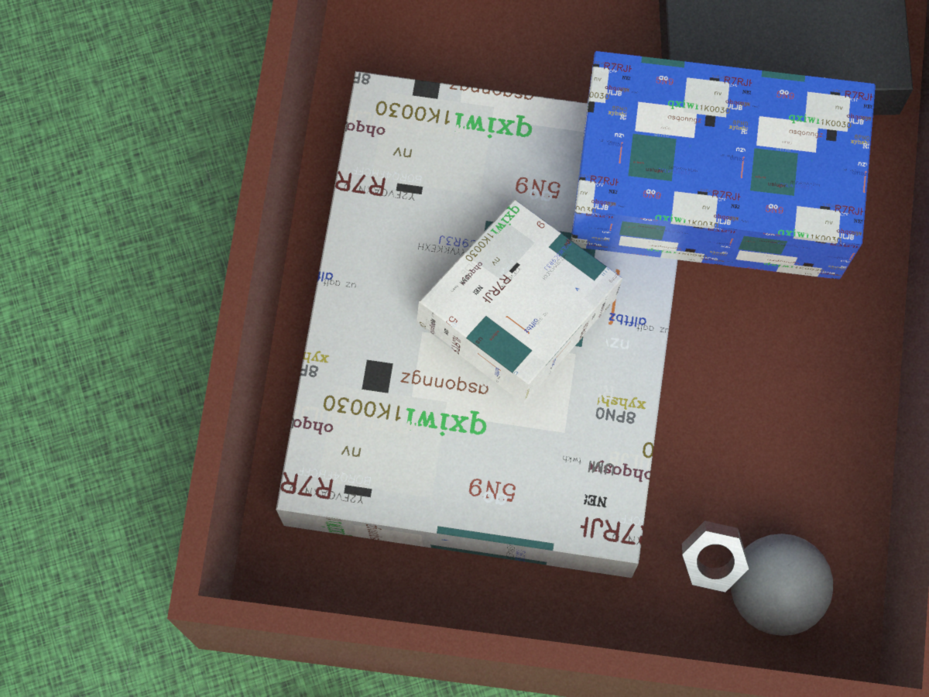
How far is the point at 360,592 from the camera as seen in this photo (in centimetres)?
112.9

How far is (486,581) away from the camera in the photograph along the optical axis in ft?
3.710

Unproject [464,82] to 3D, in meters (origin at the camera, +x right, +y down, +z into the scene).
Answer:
(0.000, -0.165, 1.216)

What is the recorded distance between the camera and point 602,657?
1002 mm

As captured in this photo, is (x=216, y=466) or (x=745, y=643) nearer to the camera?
(x=216, y=466)

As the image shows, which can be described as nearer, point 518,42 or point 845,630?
point 845,630

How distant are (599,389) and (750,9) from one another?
0.846 feet

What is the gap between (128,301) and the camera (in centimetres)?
118.1

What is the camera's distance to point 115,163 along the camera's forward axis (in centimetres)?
120.6

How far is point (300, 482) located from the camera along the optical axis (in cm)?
109.7

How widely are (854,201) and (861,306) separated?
12.2 cm

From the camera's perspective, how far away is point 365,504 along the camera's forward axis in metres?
1.093

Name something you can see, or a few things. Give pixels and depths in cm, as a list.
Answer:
- box (519, 300): 108.6 cm

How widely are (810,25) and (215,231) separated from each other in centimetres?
38.0

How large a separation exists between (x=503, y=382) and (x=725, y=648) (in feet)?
0.660

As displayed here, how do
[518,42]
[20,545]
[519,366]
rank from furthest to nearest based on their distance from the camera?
[518,42], [20,545], [519,366]

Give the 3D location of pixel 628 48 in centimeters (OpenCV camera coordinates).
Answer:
(10.2, -18.7, 122.2)

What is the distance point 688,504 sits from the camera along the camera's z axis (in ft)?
3.749
